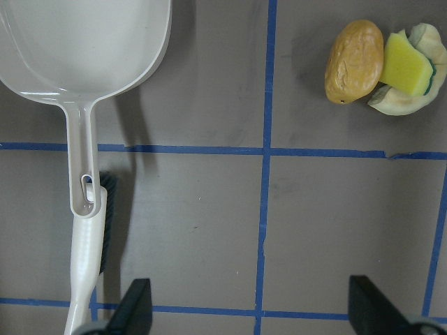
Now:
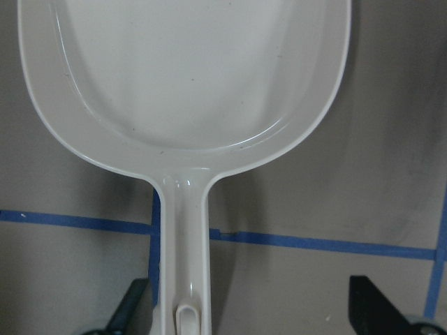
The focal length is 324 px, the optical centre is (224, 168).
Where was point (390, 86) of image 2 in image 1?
[219, 42]
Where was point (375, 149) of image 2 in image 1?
[215, 84]
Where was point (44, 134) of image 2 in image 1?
[7, 90]
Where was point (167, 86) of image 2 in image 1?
[78, 53]
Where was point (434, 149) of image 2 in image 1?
[252, 81]
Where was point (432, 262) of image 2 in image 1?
[262, 156]
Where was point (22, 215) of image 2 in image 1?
[0, 144]
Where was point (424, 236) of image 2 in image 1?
[254, 139]
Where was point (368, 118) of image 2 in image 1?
[208, 64]
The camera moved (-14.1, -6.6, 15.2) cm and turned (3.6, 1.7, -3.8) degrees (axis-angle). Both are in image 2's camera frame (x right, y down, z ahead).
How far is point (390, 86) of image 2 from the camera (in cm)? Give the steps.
In image 1: (219, 42)
Lens distortion: small
Without the rotation = (219, 42) rotated by (-3.6, -1.7, 3.8) degrees = (217, 64)
Shift in x = 217 - 390 = -173 px
Pixels from centre = 217 - 224 = -7 px
Depth = (focal length * move right - pixels from centre * move ahead) / shift = (324 * (-14.1) - (-7) * 15.2) / (-173) = (-4568.4 - (-106.4)) / (-173) = -4462 / (-173) = 25.8 cm
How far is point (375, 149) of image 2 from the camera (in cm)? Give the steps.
In image 1: (215, 84)
Lens distortion: small
Without the rotation = (215, 84) rotated by (-3.6, -1.7, 3.8) degrees = (210, 105)
Shift in x = 210 - 375 = -165 px
Pixels from centre = 210 - 224 = -14 px
Depth = (focal length * move right - pixels from centre * move ahead) / shift = (324 * (-14.1) - (-14) * 15.2) / (-165) = (-4568.4 - (-212.8)) / (-165) = -4355.6 / (-165) = 26.4 cm
